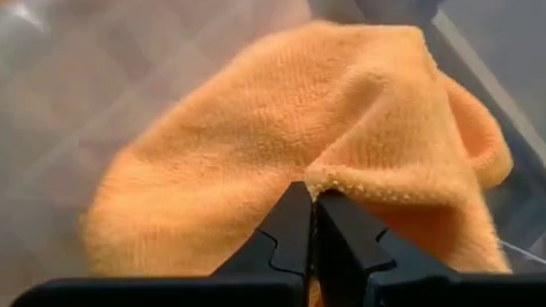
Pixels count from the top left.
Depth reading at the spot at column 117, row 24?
From where the picture was taken, the spot at column 117, row 24 is about 0.218 m away.

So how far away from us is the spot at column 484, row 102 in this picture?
Measured from the camera, the spot at column 484, row 102 is 0.240 m away.

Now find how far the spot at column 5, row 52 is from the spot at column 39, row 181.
Measured point to point, the spot at column 39, row 181 and the spot at column 5, row 52 are 0.076 m apart.

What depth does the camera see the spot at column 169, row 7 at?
The estimated depth of the spot at column 169, row 7 from the camera is 0.221 m.

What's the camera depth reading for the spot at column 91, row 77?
The depth of the spot at column 91, row 77 is 0.216 m.

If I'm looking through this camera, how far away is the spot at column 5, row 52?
From the lens, the spot at column 5, row 52 is about 0.210 m away.

